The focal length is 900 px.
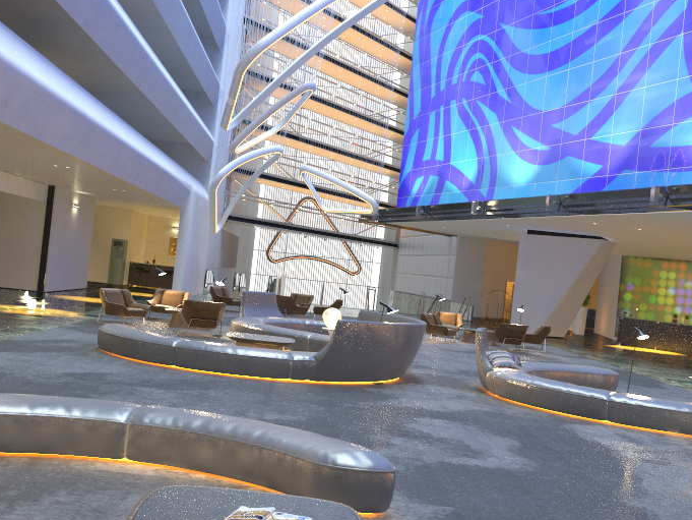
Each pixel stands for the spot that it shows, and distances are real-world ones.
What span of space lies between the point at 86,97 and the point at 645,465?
13.9 m

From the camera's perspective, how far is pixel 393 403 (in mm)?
12151

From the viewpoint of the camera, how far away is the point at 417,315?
138ft

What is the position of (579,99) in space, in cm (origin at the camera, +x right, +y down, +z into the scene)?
(774, -533, 3023)

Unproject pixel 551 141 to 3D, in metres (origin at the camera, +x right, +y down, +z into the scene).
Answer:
(7.12, -4.09, 31.61)

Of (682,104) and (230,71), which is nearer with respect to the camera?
(682,104)

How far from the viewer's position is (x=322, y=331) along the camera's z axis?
2182 cm

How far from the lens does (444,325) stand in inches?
1025

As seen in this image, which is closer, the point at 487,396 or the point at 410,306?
the point at 487,396

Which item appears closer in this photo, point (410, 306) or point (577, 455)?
point (577, 455)

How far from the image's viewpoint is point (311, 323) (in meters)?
21.7

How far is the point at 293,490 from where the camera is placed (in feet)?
21.2

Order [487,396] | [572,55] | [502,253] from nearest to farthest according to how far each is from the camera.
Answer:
1. [487,396]
2. [572,55]
3. [502,253]

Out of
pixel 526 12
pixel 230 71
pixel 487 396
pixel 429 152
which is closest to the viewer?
pixel 487 396

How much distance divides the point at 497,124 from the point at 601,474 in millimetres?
27732

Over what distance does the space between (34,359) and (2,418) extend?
19.6 feet

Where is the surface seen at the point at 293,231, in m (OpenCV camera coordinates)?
(-3.07, -1.65, 52.07)

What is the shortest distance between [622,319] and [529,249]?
175 inches

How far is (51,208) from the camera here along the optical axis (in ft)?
93.5

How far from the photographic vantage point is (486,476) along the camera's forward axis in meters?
8.15

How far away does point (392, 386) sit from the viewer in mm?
14056

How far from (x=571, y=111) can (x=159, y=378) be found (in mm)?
22124

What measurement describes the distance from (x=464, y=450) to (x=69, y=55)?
18842 mm
